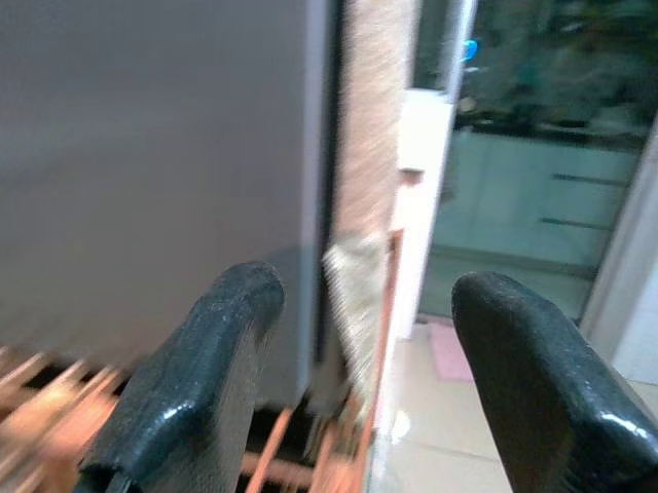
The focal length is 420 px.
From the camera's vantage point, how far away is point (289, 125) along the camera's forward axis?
0.227 metres

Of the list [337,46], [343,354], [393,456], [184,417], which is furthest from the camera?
[393,456]

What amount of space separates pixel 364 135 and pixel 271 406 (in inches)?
8.98

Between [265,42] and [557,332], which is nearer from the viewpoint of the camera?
[557,332]

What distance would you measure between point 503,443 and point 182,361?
6.0cm

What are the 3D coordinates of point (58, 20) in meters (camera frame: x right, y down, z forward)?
(-0.150, -0.125, 0.230)

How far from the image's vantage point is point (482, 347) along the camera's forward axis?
0.087 meters

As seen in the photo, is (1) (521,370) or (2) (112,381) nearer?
(1) (521,370)

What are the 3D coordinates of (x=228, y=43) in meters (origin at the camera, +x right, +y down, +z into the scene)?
(-0.053, -0.104, 0.215)

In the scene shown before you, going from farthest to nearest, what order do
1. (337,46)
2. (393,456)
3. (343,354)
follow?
1. (393,456)
2. (343,354)
3. (337,46)

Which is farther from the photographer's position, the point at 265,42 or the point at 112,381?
the point at 112,381

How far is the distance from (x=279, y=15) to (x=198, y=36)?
0.149ft

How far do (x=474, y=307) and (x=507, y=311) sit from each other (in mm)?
15

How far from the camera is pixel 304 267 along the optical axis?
0.267 meters

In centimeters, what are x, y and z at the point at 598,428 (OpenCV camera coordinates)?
(3.5, 2.4, 5.5)

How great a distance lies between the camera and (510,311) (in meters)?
0.076

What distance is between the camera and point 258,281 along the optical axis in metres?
0.086

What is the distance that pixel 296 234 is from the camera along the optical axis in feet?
0.846

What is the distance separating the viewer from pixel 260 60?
0.215 m

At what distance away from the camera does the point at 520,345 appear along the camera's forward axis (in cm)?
7.0

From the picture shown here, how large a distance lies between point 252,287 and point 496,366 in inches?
1.94

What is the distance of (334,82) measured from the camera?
0.214 m

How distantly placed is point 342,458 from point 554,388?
0.320 meters
